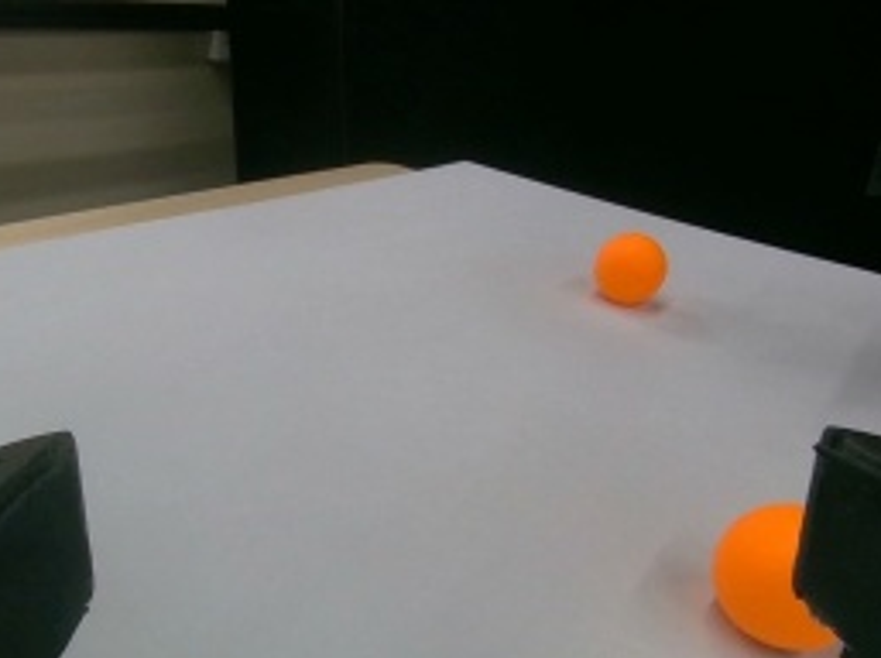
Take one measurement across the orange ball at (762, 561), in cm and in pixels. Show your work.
Actual size: about 3.7 cm
Endpoints: (750, 513), (784, 650)
Apparent size = sqrt((784 - 750)^2 + (650 - 513)^2) = 141 px
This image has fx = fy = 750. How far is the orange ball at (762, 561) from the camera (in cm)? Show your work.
Depth = focal length * actual size / apparent size = 750 * 3.7 / 141 = 19.7 cm
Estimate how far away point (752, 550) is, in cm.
20.2
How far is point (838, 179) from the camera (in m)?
0.758
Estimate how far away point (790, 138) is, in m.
0.778
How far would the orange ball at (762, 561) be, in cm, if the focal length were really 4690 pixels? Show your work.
Depth = focal length * actual size / apparent size = 4690 * 3.7 / 141 = 123.1 cm
